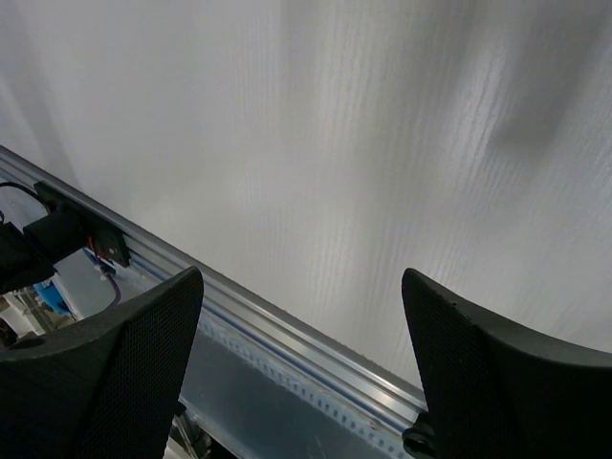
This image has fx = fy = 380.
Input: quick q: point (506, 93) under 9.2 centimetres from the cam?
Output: No.
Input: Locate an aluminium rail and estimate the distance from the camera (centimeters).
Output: (287, 335), 38.0 centimetres
